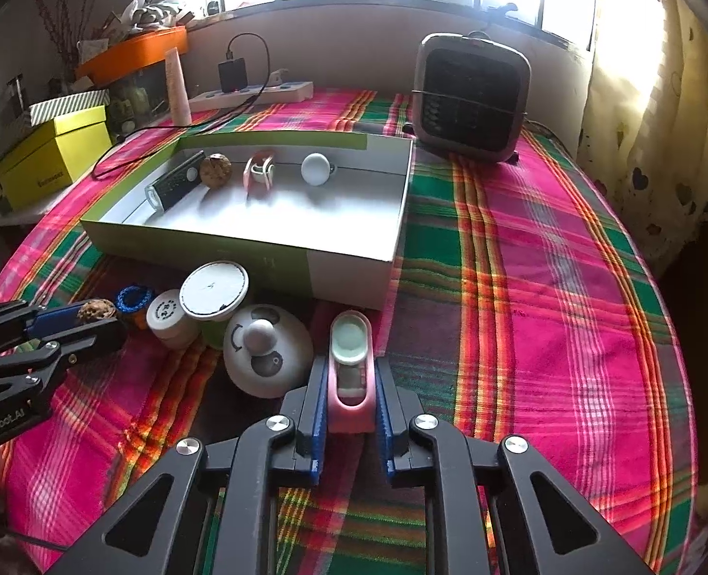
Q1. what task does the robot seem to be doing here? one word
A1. Sorting

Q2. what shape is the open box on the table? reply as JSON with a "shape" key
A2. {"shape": "rectangular"}

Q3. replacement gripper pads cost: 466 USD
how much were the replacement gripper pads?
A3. 466 USD

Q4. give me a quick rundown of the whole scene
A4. A gripper is holding a small pink object over a table with a bright plaid cloth, and another gripper arm comes in from the left. An open shallow box with a few small items sits in the middle, with more small items in front of it. Behind are a power strip, a boxy appliance with a dark front, and a curtain by a window.

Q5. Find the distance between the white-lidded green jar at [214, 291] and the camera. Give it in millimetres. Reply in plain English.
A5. Close to 120 millimeters.

